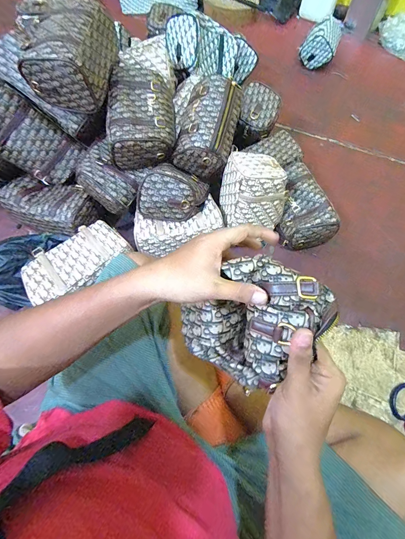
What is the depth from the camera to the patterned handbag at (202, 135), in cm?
69.6
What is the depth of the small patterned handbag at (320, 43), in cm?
125.4
